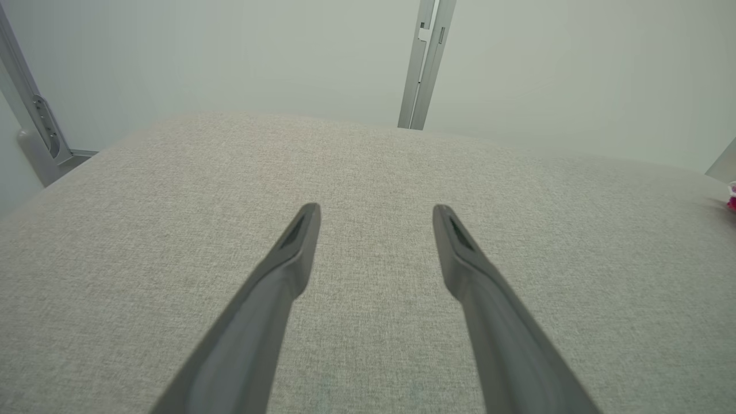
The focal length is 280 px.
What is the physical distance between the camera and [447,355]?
0.569ft

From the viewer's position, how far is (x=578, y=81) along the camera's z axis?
700 mm

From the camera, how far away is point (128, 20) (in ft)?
2.10

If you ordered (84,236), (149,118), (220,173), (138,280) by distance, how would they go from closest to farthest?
(138,280) < (84,236) < (220,173) < (149,118)

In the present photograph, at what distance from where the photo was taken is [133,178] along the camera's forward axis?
10.83 inches

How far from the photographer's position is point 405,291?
0.663 feet

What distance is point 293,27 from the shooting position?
0.65 m

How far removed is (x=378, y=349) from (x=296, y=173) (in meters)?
0.19

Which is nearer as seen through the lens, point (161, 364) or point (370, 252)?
point (161, 364)

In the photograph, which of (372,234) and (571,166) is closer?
(372,234)

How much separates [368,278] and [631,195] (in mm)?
382

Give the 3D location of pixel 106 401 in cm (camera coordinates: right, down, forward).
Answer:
(-13.6, 10.6, 13.4)

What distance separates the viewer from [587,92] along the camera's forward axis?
715mm

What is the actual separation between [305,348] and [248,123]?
338mm

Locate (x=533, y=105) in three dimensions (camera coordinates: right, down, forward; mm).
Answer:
(440, -243, 739)

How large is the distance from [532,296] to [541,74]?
69.0cm

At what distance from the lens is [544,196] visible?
1.061 ft

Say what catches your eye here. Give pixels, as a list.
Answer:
- garment [732,202]
